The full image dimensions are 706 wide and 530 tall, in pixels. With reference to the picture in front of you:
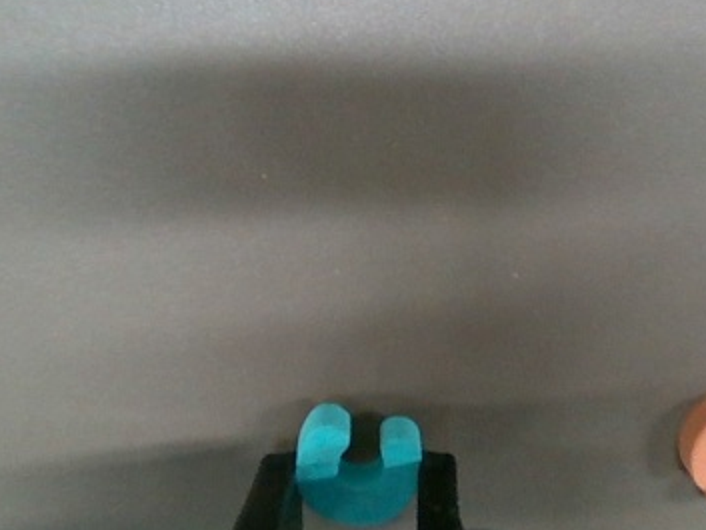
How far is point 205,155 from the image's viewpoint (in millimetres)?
145

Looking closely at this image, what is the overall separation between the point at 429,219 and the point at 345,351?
32 mm

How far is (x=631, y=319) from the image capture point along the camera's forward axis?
15.6 centimetres

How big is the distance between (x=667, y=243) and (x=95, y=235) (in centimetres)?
11.1

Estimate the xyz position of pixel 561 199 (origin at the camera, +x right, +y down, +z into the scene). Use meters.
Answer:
(0.040, -0.013, 0.148)

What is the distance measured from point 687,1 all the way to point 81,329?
131 mm

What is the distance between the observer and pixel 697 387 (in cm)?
16.1

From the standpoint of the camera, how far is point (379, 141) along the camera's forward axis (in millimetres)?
144

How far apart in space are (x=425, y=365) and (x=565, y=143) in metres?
0.052

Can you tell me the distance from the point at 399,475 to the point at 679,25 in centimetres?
10.1

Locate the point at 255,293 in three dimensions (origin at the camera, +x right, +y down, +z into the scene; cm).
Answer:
(-1.9, 0.5, 15.3)

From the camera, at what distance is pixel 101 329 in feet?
0.510

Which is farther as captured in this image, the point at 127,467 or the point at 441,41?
the point at 127,467

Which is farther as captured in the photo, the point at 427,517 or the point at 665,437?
the point at 665,437

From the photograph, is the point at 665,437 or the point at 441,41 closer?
the point at 441,41

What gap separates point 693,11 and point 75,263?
0.125m

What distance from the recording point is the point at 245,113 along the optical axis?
0.142 m

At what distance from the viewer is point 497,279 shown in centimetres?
15.3

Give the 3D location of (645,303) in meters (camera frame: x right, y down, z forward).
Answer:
(0.059, 0.008, 0.155)

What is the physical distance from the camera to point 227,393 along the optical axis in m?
0.160

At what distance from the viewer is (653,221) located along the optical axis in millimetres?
149
